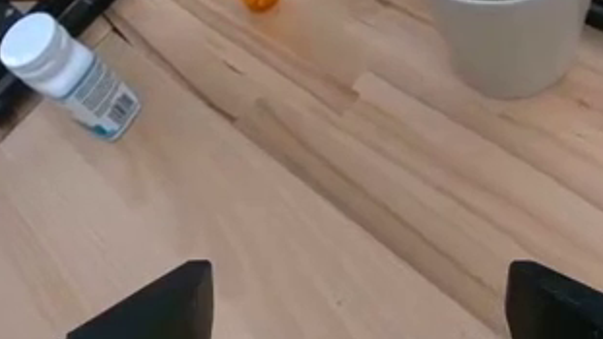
What is the length of the white bottle at its widest or tallest, whichever is longer? Round it. Reply in plain English.
Answer: About 0.09 m, I think.
Would you mind estimating how wide the white bottle is? Round it. Reply in plain English.
Answer: Something like 0.04 m.
